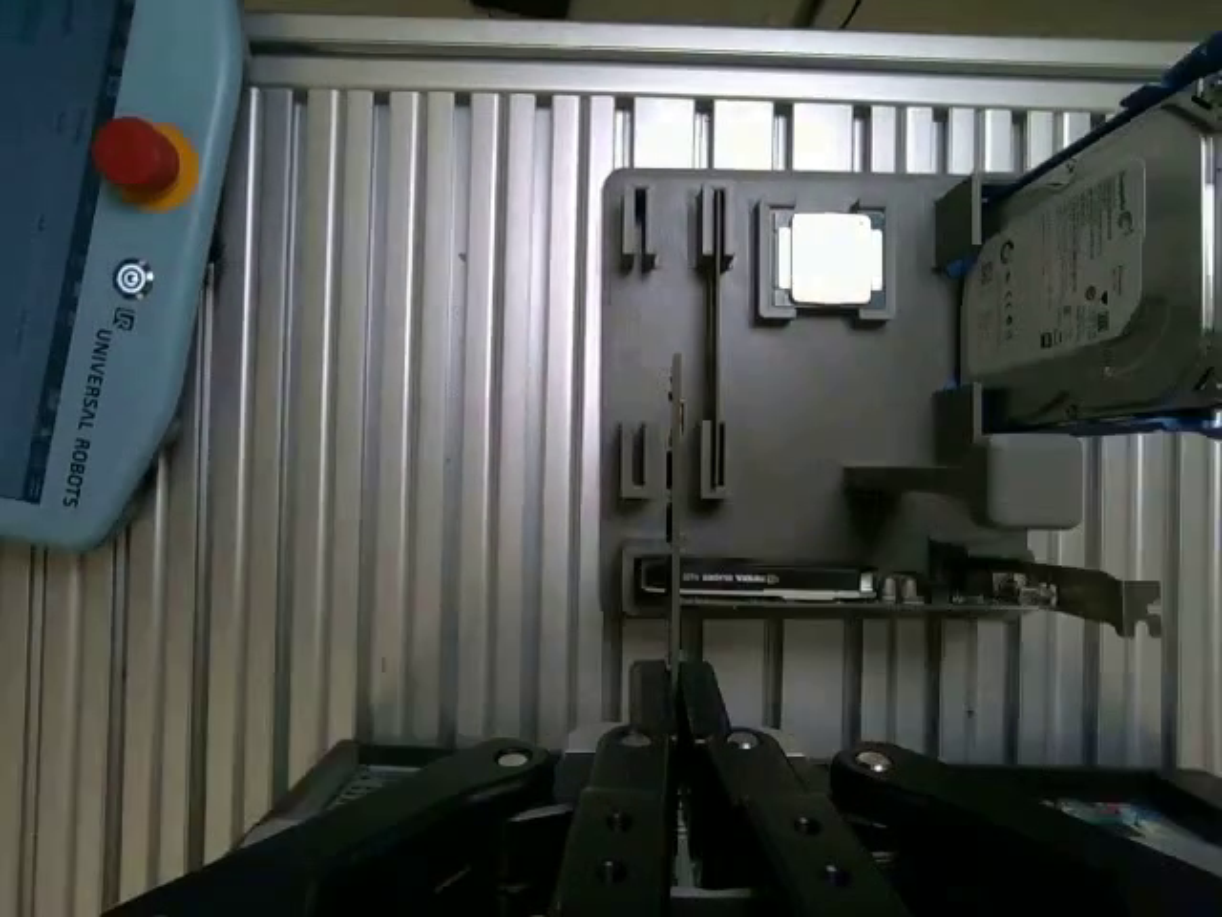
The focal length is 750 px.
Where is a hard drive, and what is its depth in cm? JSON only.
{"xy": [1089, 325], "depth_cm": 26.5}
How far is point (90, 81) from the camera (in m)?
0.324
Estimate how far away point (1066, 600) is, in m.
0.277
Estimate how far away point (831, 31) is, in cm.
37.6
